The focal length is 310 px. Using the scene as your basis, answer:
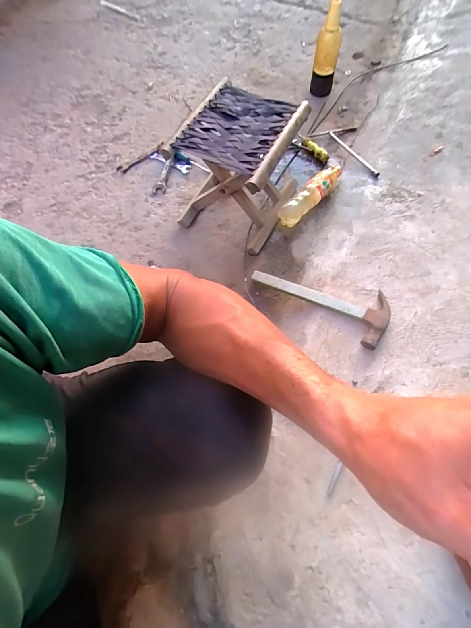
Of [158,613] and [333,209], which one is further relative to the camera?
[333,209]

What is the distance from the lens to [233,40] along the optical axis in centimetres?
128.4

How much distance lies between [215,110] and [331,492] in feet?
2.697

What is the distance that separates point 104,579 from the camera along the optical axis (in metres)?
0.541

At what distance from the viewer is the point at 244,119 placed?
2.323ft

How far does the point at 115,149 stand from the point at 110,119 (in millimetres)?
224

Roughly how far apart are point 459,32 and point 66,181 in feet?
4.756

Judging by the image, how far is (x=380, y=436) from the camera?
171mm

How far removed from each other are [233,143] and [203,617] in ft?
2.888

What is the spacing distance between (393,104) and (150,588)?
1406 mm

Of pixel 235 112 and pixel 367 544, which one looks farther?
pixel 235 112

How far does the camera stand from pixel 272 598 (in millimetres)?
479

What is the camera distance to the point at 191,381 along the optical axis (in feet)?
1.003

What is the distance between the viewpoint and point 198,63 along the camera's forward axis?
4.151 feet

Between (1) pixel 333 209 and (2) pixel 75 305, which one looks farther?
(1) pixel 333 209

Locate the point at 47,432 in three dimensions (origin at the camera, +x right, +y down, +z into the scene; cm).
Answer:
(-14.9, 9.4, 24.6)

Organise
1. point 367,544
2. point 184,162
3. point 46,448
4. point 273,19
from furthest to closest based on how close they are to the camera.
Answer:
point 273,19 → point 184,162 → point 367,544 → point 46,448

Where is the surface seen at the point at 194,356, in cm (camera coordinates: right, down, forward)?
(-4.0, 4.1, 30.3)

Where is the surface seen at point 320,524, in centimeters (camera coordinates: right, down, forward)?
(13.8, 34.2, 50.4)

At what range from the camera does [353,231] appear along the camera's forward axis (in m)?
0.790

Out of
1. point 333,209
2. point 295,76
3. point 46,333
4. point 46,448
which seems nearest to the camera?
point 46,333

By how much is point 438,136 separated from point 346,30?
742mm

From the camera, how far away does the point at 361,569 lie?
461 millimetres
